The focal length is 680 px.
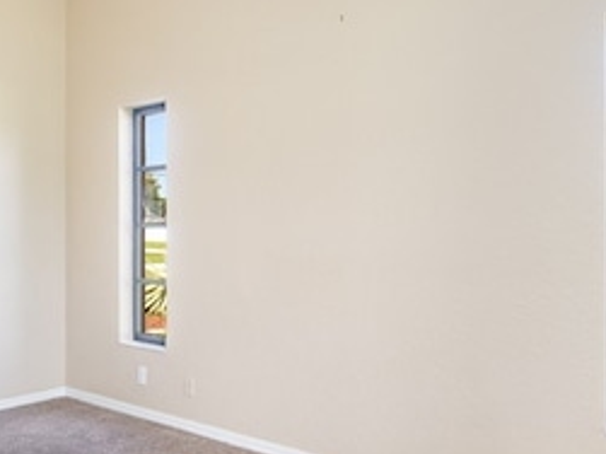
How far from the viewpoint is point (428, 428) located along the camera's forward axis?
3.40 meters

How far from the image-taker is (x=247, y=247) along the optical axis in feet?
13.5

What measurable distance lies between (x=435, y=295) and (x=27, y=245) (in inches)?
124

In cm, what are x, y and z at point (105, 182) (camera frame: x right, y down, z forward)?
(-149, -33, 494)

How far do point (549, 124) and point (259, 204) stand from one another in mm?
1665

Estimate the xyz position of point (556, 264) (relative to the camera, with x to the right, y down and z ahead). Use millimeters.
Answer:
(1059, 163, 3054)

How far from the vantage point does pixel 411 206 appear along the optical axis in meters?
3.45

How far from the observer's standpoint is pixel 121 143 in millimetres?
4846

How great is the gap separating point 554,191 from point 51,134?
3.71 m

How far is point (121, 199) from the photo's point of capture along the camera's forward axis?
4.87 metres

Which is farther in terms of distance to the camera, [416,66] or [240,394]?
[240,394]

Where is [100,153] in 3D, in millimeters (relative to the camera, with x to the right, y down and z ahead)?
(-1540, -551, 4966)

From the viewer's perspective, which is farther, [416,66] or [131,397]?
[131,397]

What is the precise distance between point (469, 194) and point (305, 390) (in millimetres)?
1432

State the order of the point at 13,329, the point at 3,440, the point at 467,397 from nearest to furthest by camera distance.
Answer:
the point at 467,397 < the point at 3,440 < the point at 13,329

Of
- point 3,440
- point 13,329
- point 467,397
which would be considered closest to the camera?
point 467,397

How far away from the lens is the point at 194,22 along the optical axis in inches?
172

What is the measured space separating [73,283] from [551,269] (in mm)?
3538

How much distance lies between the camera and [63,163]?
5.20 m

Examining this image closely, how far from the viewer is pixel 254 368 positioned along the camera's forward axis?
161 inches

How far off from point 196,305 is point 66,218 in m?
1.55

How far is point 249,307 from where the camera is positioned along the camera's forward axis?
4.11 meters

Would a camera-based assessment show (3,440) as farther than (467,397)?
Yes
